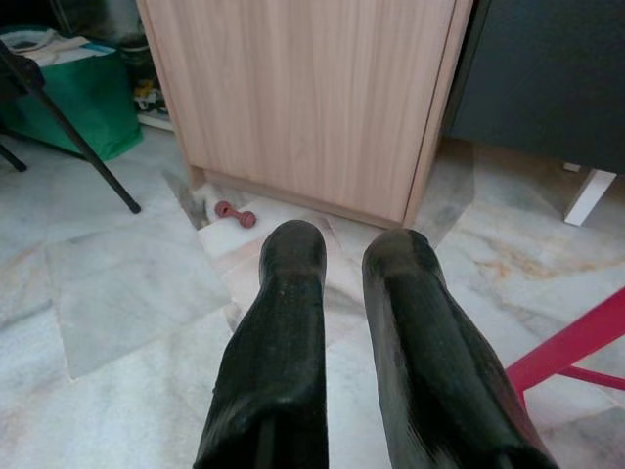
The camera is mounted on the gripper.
Of point (257, 75) and the small red dumbbell at (236, 214), the lower depth value goes to point (257, 75).
Relative to the camera, point (389, 72) sits at a depth of 63cm.
From the viewpoint of this photo, point (506, 253) is 89cm away.
The depth at point (53, 391) is 68cm.
